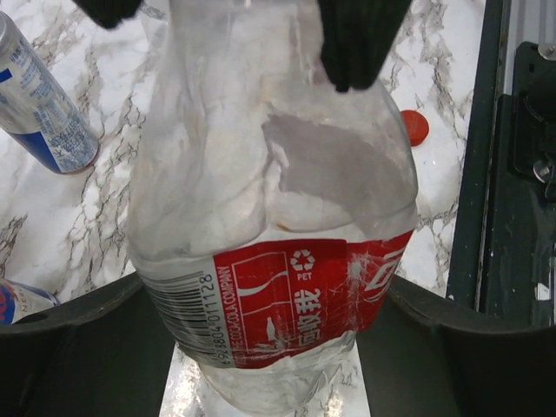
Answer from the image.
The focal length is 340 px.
the red label horizontal offset from tool tip: Right by 1 cm.
remaining gripper advance to the soda can @ column 39, row 116: 13 cm.
lateral move to align with the soda can @ column 39, row 116: Left by 17 cm.
